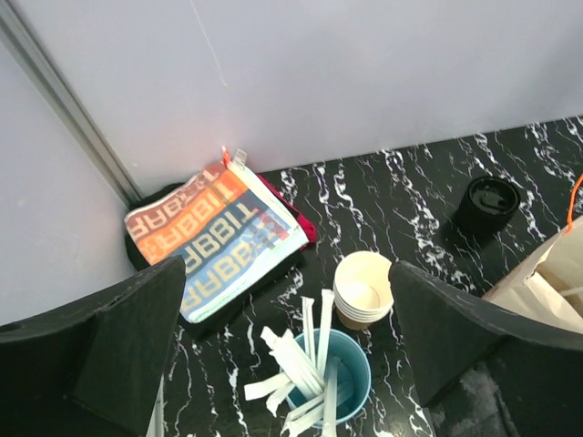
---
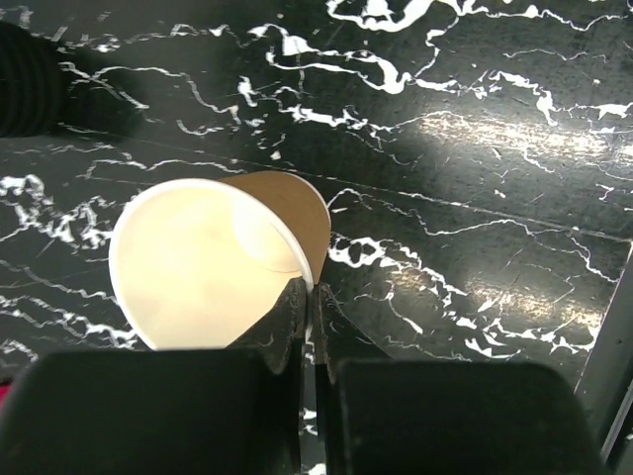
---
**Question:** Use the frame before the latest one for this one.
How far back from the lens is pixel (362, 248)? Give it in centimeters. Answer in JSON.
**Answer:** {"value_cm": 66.8}

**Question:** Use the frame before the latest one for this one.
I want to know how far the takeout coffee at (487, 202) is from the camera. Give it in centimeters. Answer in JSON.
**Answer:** {"value_cm": 63.9}

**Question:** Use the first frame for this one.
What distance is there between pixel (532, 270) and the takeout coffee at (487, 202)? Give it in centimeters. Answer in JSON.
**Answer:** {"value_cm": 31.9}

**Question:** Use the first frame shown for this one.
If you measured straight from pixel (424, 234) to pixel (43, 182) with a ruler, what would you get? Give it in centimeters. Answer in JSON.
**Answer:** {"value_cm": 62.0}

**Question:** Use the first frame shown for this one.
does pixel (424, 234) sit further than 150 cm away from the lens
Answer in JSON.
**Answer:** {"value": false}

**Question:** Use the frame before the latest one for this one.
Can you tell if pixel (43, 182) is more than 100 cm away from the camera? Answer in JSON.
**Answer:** {"value": false}

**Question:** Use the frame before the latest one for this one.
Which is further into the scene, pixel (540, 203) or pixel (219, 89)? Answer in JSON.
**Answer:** {"value": "pixel (540, 203)"}

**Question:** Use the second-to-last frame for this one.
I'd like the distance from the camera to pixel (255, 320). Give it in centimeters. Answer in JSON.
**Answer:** {"value_cm": 60.3}

